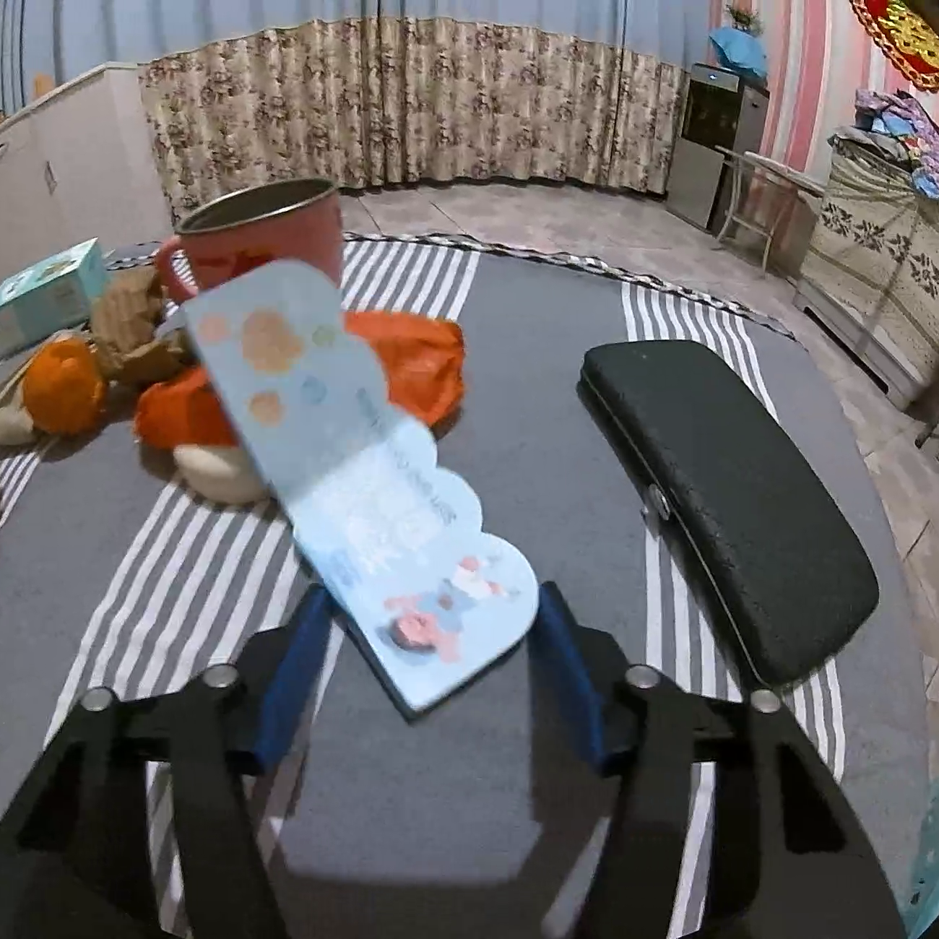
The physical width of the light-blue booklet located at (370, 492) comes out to 5 cm.
